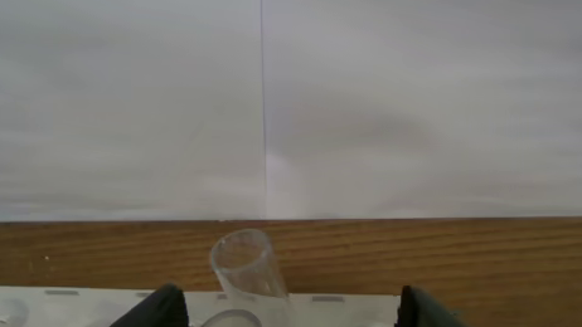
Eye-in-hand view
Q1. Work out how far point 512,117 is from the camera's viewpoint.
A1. ~27.0 centimeters.

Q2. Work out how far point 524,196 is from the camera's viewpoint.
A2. ~30.4 centimeters.

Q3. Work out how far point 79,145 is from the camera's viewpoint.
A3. ~27.6 centimeters.

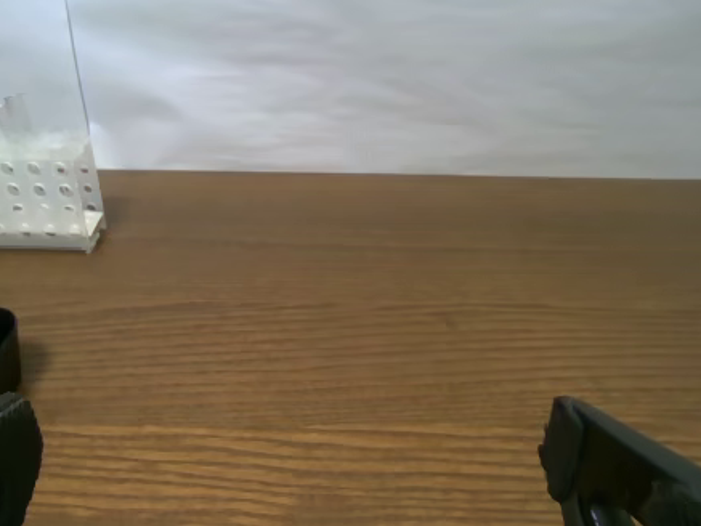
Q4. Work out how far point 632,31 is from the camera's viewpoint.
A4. ~60.3 centimeters.

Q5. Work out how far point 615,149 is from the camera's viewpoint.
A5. ~67.7 centimeters.

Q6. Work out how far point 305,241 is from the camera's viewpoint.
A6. ~50.0 centimeters.

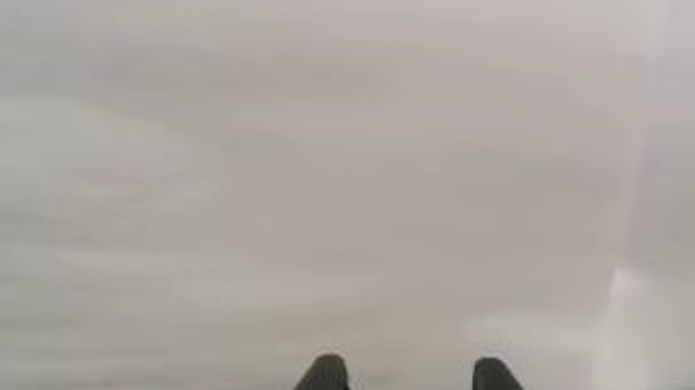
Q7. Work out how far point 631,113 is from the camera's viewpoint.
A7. ~22.3 centimeters.

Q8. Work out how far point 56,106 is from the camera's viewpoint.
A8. ~22.7 centimeters.

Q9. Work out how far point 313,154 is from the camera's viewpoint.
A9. ~23.3 centimeters.

